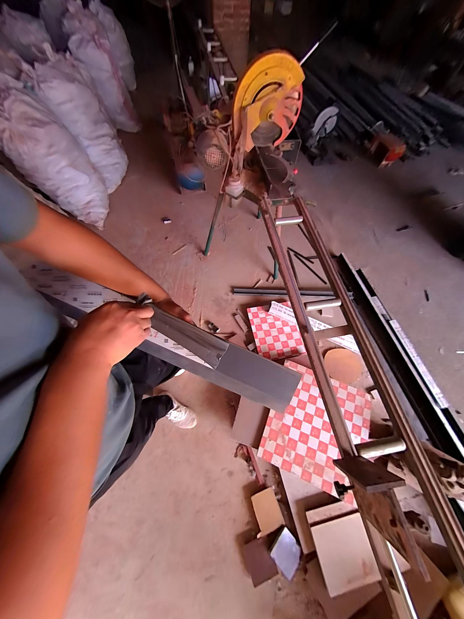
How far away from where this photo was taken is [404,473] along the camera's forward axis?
1.059m

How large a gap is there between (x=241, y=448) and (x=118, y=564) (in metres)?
0.772

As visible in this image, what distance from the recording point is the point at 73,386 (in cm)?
23.0

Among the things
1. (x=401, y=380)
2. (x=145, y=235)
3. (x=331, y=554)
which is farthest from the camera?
(x=145, y=235)

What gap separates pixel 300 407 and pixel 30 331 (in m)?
1.231

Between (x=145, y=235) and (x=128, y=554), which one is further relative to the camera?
(x=145, y=235)

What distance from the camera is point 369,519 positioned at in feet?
1.584

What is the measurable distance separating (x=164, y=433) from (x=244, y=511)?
589mm

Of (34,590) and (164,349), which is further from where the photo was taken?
(164,349)

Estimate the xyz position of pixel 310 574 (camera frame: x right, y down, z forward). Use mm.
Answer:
(377, 1279, 943)

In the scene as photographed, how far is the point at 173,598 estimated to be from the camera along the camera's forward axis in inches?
35.63

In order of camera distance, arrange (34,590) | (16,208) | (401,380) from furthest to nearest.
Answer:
(401,380) → (16,208) → (34,590)

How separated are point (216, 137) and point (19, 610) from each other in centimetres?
128.9

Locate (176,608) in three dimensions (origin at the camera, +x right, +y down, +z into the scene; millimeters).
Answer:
(-255, 1363, 892)

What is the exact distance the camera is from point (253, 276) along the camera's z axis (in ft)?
5.700

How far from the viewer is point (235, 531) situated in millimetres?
1003

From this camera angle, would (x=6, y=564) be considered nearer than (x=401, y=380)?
Yes

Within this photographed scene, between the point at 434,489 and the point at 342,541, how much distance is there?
0.742m

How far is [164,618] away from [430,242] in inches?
131.19

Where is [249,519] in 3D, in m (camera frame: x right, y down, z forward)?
(0.091, 1.092, 1.018)

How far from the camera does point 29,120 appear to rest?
1529 mm

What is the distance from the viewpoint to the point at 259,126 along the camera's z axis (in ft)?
3.284

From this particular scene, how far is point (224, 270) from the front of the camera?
5.803ft
